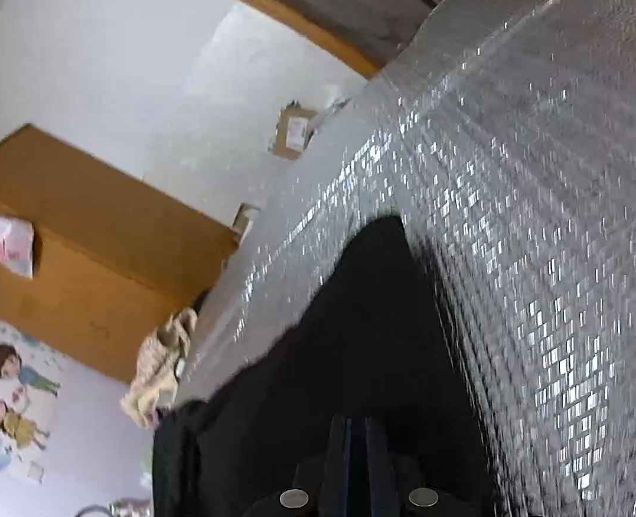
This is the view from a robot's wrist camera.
i need the depth for pixel <132, 289>
Reply in plain English.
That's 1.3 m.
Distance of pixel <93, 432> from the lens? Reply in plain English.
Estimated at 1.4 m.
does pixel <528, 498> sit closer to the lens than pixel <509, 420> does
True or false?
True
Along the viewing direction, how far away is pixel <243, 182>? Reply in plain English.
Depth: 1.7 m.
I need to know: is pixel <553, 397> nearer the camera than pixel <219, 209> is? True or false?
True
